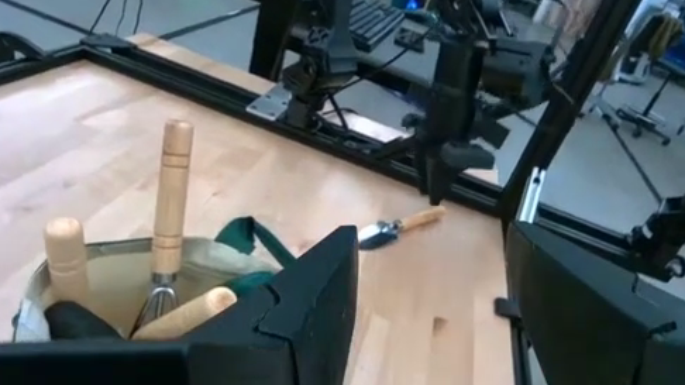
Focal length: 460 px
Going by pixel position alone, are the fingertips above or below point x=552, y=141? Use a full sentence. The fingertips appear below point x=552, y=141 in the image.
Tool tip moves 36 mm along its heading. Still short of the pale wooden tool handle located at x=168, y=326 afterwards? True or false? True.
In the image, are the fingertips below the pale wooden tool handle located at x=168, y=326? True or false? False.
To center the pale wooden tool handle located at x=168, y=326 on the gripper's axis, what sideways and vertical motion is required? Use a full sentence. To line the gripper up with the pale wooden tool handle located at x=168, y=326 in its own frame, it should move 11 cm to the left and 9 cm down.
